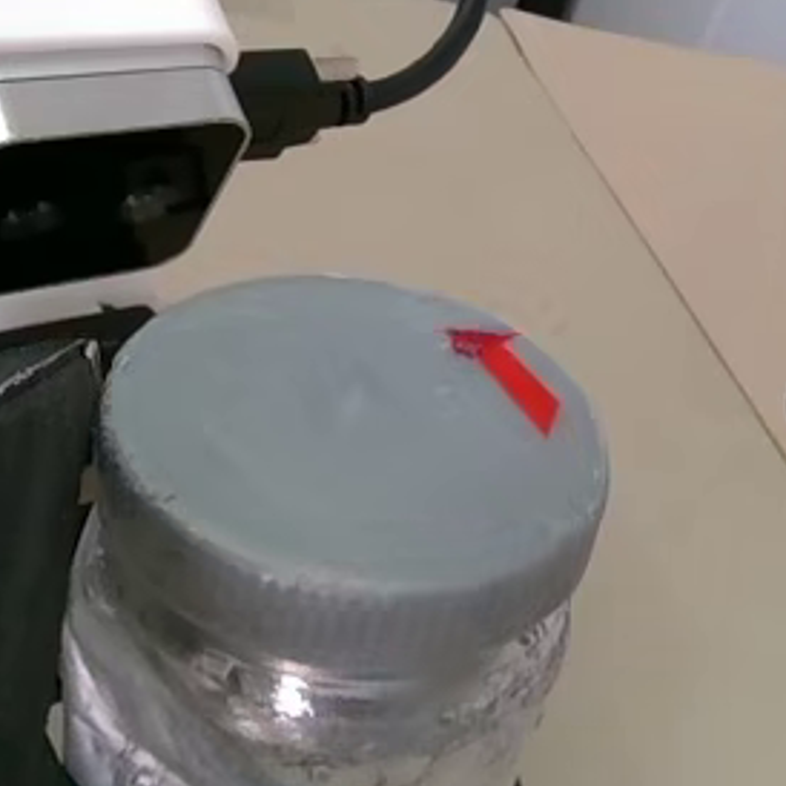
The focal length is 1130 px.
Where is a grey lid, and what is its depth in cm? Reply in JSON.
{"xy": [325, 489], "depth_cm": 9.1}
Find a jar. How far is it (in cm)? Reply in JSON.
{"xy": [334, 560], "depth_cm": 8.4}
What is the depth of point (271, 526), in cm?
8.4
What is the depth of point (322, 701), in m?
0.10
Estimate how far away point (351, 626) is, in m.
0.09
